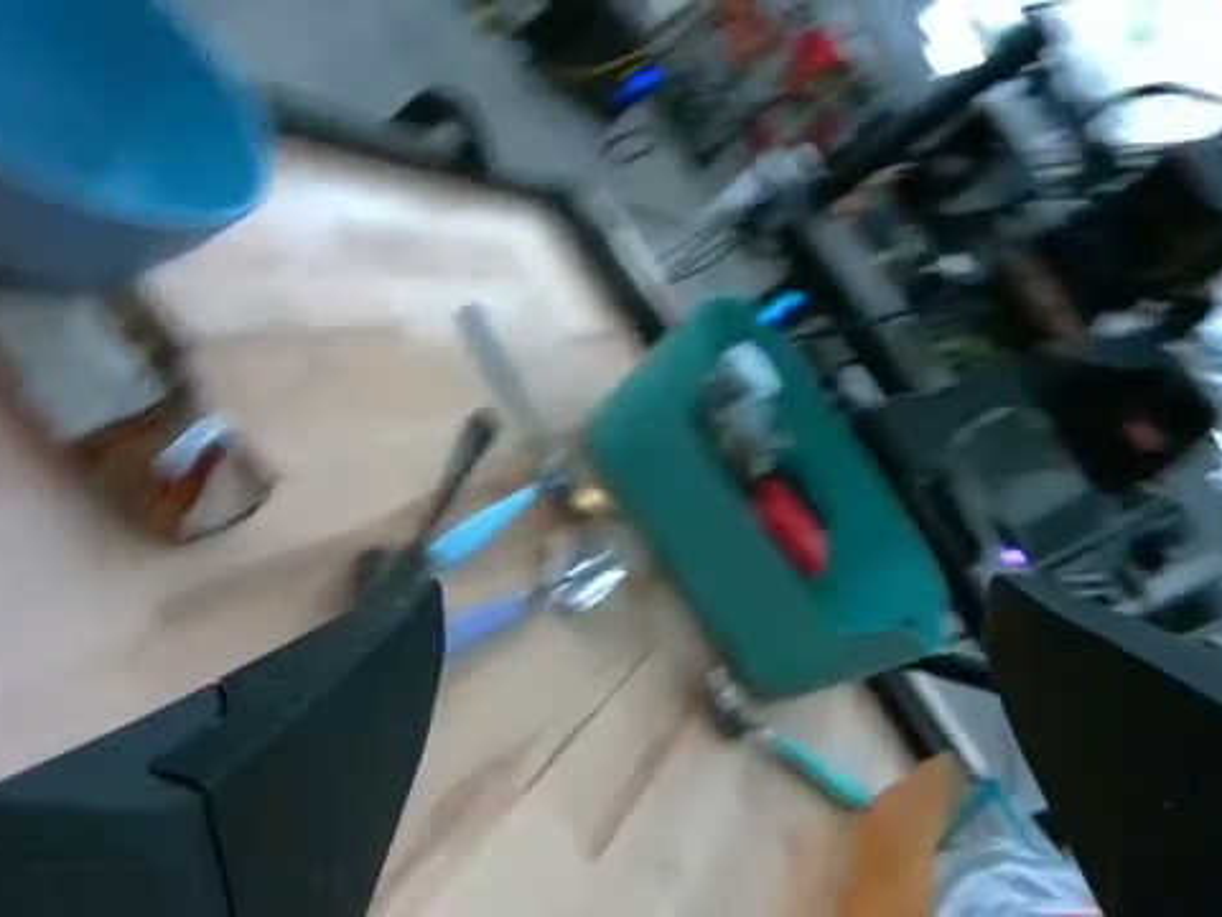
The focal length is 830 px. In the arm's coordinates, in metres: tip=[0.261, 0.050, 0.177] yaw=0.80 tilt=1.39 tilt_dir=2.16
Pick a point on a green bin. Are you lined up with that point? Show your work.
Green bin: pixel (775, 548)
Spot straight below the gripper: below the picture
Offset right in the picture ≈ 0.241 m
Offset up in the picture ≈ 0.303 m
Picture right, in the arm's axes = (cos(yaw), sin(yaw)) = (cos(0.80), sin(0.80)) = (0.697, 0.717)
Picture up, in the arm's axes = (-sin(yaw), cos(yaw)) = (-0.717, 0.697)
Move = offset right × picture right + offset up × picture up = 0.241 × (0.697, 0.717) + 0.303 × (-0.717, 0.697) = (-0.049, 0.384) m
Target = tip + move = (0.261, 0.050) + (-0.049, 0.384) = (0.212, 0.434) m
Length of the move = √((-0.049)² + 0.384²) = 0.387 m
Lined up (within 0.02 m)? 0.387 ≥ 0.02, so no
